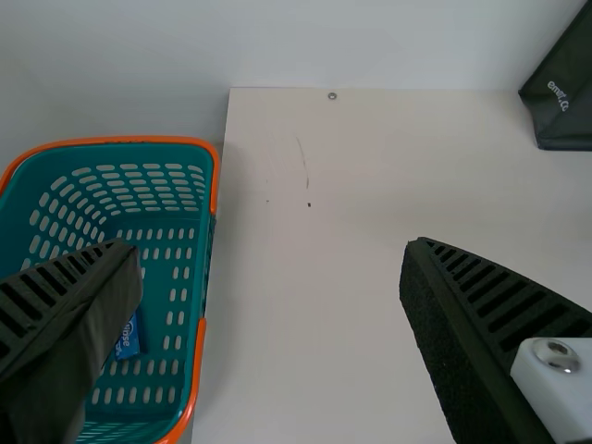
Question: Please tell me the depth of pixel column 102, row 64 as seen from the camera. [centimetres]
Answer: 55.3 cm

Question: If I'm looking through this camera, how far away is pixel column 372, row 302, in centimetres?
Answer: 44.1 cm

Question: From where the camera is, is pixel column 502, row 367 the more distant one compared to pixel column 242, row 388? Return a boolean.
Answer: false

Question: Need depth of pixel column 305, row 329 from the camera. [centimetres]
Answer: 42.7 cm

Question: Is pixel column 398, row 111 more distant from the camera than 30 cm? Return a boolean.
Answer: true

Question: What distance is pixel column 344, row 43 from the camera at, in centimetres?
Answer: 52.9 cm

